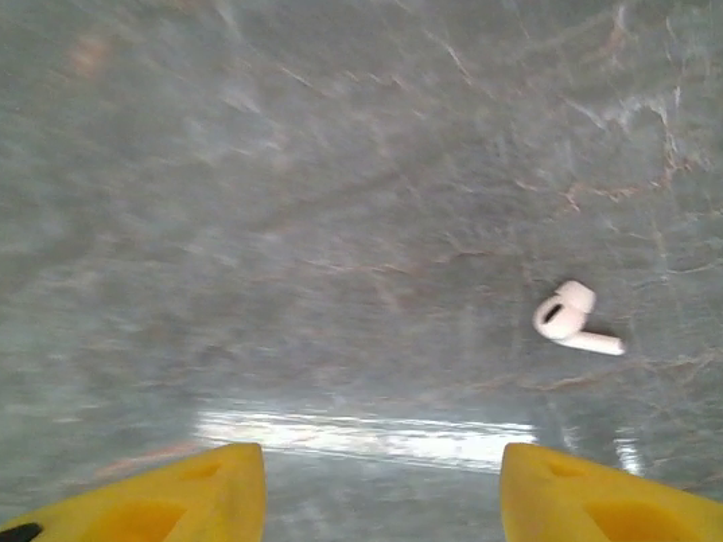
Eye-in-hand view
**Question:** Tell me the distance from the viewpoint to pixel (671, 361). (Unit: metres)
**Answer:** 0.183

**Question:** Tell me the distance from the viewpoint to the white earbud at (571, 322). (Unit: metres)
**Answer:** 0.176

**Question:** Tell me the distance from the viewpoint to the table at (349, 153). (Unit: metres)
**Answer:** 0.194

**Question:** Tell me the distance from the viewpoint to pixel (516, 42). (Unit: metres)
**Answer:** 0.174

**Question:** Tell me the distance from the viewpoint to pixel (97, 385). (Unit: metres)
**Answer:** 0.239

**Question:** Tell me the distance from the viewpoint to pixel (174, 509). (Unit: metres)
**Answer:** 0.070

